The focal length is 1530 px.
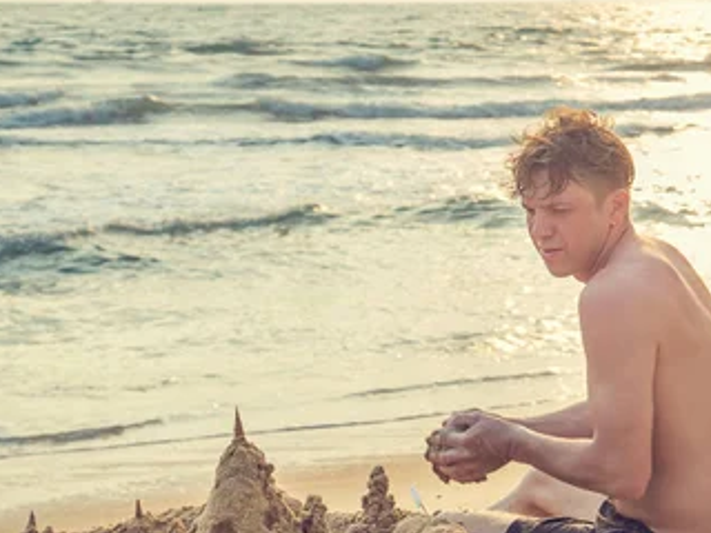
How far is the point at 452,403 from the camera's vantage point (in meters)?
7.46

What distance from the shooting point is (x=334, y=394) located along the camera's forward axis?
25.3ft

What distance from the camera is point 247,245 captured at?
41.8 ft

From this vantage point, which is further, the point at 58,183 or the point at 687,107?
the point at 687,107

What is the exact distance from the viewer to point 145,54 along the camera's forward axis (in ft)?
106

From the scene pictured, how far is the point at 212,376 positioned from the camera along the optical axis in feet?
26.6

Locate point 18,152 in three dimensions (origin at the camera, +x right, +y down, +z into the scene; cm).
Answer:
(-417, -141, 1925)

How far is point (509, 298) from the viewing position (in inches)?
391

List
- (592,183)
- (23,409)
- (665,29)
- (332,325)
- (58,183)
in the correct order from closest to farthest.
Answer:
(592,183) → (23,409) → (332,325) → (58,183) → (665,29)

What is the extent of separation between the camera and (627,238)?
12.9ft

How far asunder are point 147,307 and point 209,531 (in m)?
6.06

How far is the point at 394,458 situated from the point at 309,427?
2.24ft

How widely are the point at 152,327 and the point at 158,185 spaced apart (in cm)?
724

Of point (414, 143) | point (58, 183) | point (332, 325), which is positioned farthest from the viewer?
point (414, 143)

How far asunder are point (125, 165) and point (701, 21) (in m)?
45.1

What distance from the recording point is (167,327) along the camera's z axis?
30.7ft

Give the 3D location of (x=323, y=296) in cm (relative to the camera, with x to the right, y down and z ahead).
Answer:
(-22, 20, 1027)

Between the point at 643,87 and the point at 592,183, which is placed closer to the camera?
the point at 592,183

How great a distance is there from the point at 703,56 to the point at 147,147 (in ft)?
68.5

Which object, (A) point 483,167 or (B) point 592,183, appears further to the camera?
(A) point 483,167

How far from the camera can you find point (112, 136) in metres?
21.1

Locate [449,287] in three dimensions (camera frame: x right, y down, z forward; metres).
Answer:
(0.64, 0.14, 10.37)

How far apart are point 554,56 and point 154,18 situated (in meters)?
15.8
